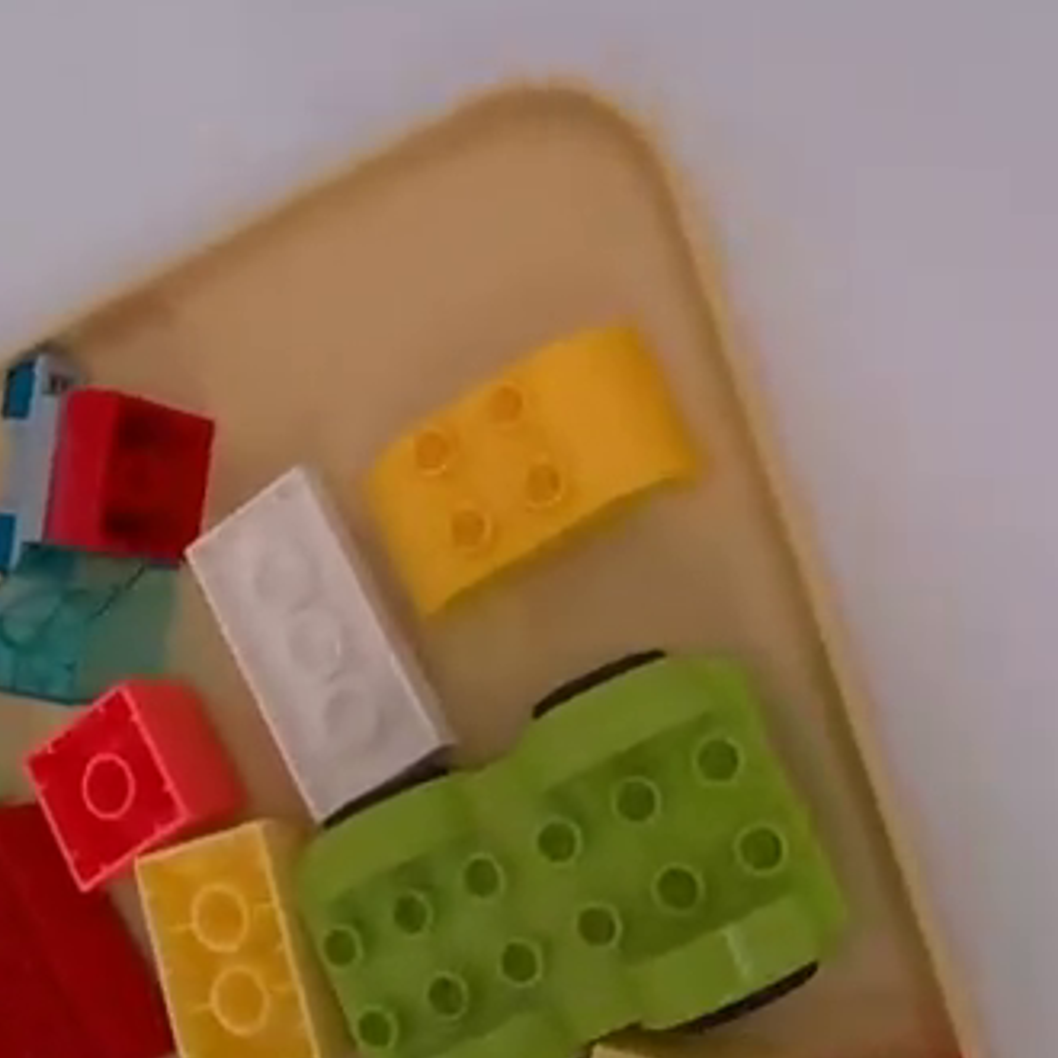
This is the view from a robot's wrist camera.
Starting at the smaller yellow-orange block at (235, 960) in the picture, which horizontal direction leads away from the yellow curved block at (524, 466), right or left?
Left
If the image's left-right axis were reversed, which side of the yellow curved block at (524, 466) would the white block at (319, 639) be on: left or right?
Right
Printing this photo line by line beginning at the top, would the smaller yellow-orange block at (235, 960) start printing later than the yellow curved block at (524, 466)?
Yes
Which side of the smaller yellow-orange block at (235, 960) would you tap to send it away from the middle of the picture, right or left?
Right
